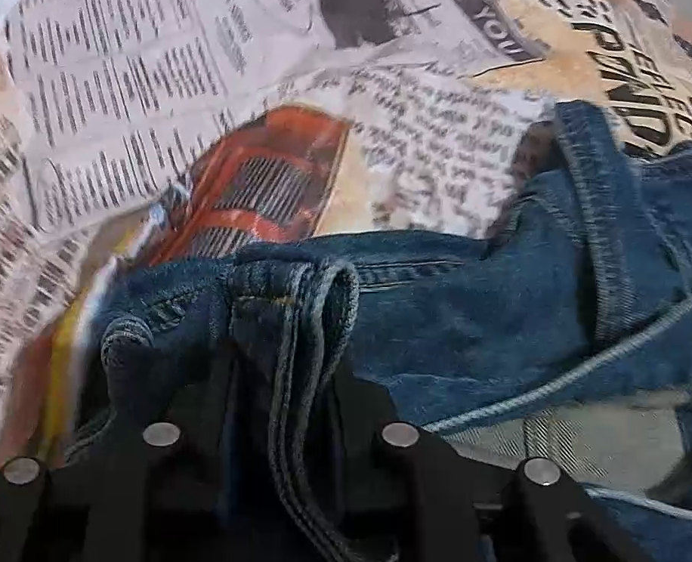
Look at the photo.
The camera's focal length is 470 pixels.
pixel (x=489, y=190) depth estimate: 0.193 m
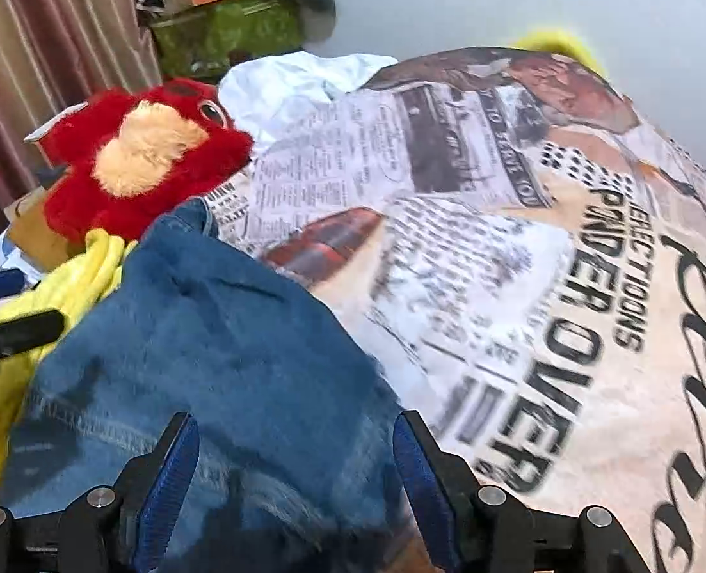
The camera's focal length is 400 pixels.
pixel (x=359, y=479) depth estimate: 0.153 m
